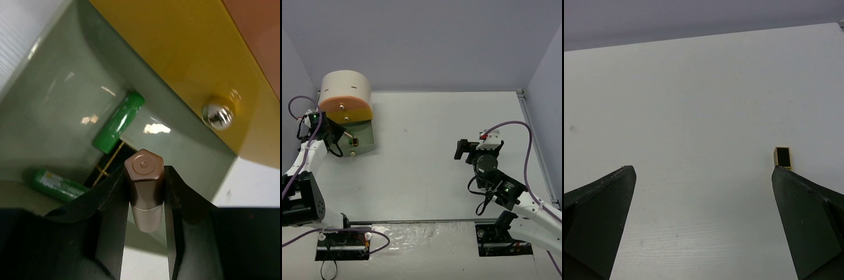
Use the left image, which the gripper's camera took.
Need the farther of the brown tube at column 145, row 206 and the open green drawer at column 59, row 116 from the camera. the open green drawer
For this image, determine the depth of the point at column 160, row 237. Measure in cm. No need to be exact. ~25 cm
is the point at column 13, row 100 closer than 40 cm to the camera yes
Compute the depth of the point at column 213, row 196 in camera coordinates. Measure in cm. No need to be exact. ~24 cm
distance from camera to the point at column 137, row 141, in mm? ~280 mm
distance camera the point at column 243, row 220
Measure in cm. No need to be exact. ~3 cm
